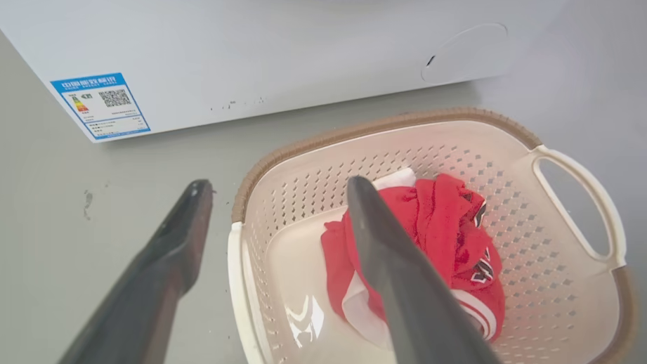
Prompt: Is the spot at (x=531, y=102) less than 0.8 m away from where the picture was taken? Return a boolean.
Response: True

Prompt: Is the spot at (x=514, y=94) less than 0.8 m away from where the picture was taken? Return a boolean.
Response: True

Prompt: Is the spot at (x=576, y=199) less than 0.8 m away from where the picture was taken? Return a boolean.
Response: True

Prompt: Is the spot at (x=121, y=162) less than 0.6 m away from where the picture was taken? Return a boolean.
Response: True

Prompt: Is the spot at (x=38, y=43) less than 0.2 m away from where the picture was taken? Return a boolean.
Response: False

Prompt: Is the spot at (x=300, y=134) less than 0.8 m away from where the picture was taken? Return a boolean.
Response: True

